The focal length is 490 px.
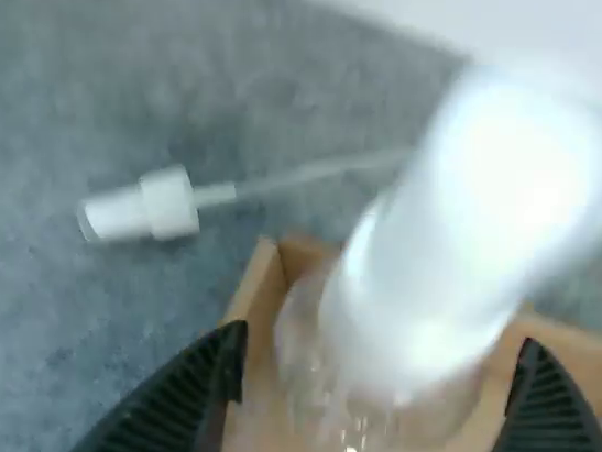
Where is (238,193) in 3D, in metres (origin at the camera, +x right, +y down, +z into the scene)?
(-0.026, -0.014, 0.206)

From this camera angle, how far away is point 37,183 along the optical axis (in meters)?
0.21

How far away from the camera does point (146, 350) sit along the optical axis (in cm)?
17.7

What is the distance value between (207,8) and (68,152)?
0.10 m

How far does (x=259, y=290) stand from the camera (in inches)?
5.80

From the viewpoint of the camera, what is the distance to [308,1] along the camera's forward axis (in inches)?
10.03

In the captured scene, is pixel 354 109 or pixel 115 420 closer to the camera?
pixel 115 420

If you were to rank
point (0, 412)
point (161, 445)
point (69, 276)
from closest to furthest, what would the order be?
1. point (161, 445)
2. point (0, 412)
3. point (69, 276)

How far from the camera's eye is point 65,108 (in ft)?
0.73

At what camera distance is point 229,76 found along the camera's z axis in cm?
23.3

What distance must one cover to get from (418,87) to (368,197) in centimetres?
6.4

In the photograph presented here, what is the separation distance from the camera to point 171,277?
0.19m

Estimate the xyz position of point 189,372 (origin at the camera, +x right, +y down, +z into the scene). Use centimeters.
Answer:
(-2.3, 3.1, 10.3)

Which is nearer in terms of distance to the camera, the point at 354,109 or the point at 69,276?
the point at 69,276

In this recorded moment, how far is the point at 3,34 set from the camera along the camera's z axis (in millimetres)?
242

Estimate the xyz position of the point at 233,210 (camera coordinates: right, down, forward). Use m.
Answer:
(-0.027, -0.006, 0.202)

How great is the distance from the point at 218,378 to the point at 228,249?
0.310ft

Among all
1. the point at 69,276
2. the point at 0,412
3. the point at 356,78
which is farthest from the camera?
the point at 356,78

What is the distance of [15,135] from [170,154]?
0.07m

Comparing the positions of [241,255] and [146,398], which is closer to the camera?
[146,398]

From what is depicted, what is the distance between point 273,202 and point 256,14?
0.350 feet

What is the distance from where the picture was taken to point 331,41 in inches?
9.60

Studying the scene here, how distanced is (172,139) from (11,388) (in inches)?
4.49
